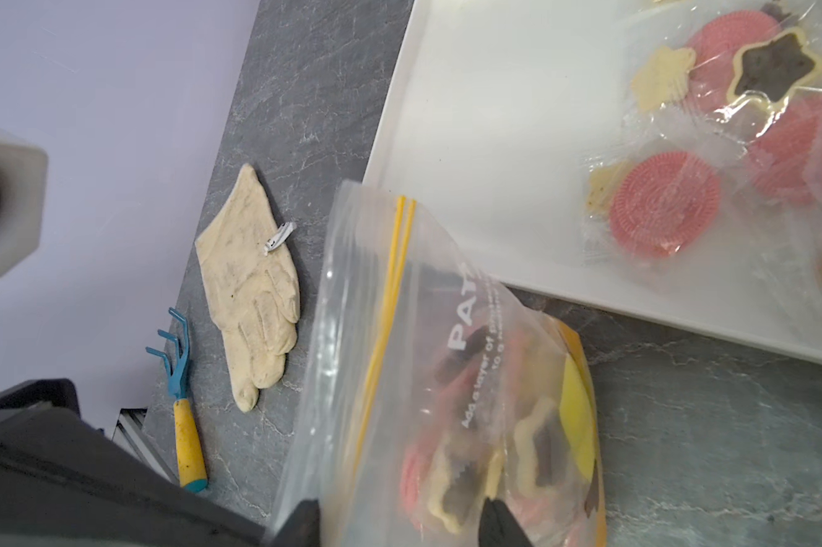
Is the closest approach of the TCP's axis to the white tray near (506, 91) within 0.05 m?
no
Left or right of the gripper: the beige fabric glove? Reply in plain English.
In this image, the beige fabric glove sits on the gripper's left.
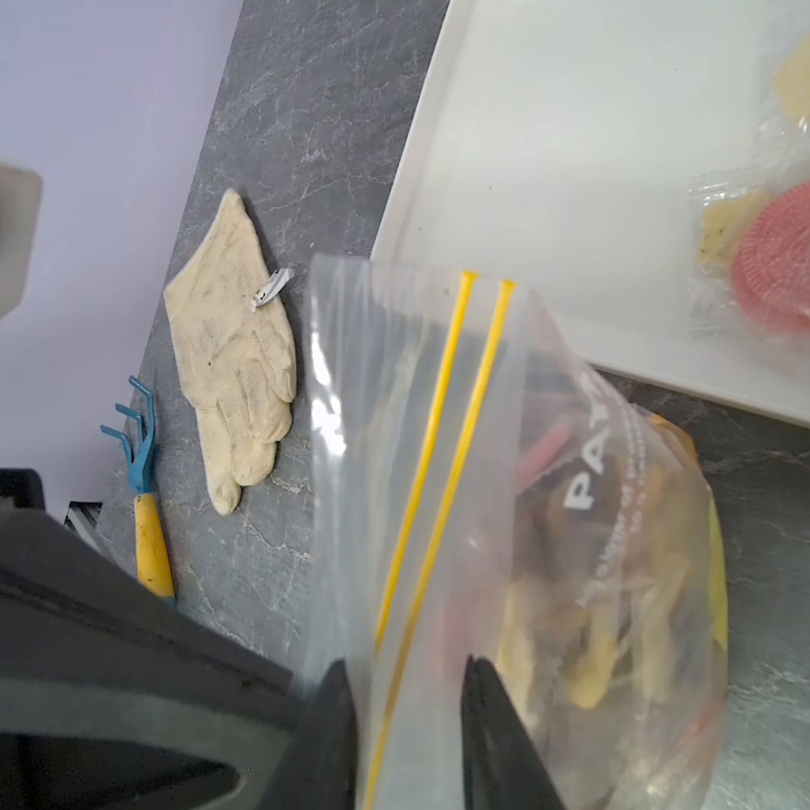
Left or right of the gripper: the white tray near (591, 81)? Reply in plain English.
In this image, the white tray sits on the gripper's right.
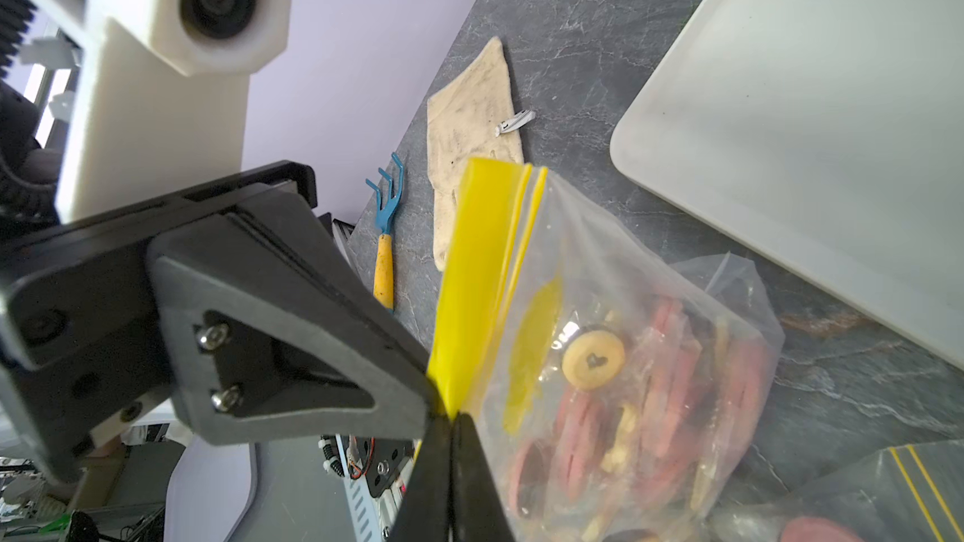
Left or right of the gripper: the yellow zip strip near (890, 447)? Reply in plain English.
In this image, the yellow zip strip near (890, 447) sits on the gripper's right.
